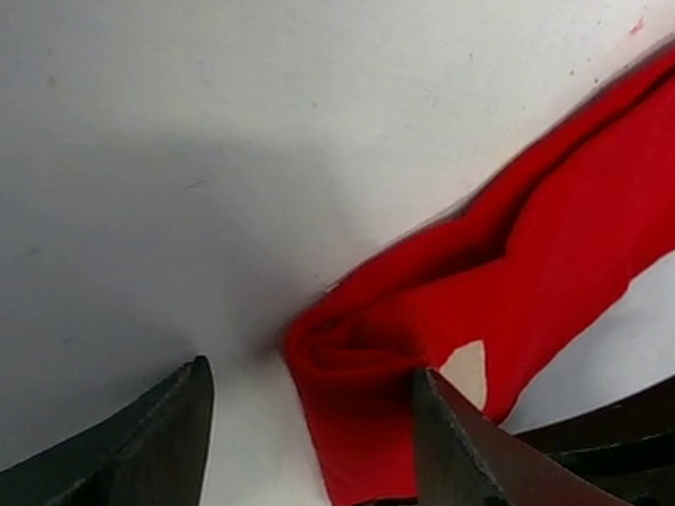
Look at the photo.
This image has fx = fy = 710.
- pixel (427, 130) depth value: 162 mm.
- pixel (233, 341) observed depth: 153 mm.
- farther from camera (pixel (38, 114) vs pixel (404, 231)): Pixel (404, 231).
- sensor-to-pixel (2, 17) distance: 98 mm.
- pixel (216, 4) distance from viewpoint: 116 mm.
- sensor-to-pixel (555, 425) distance: 210 mm.
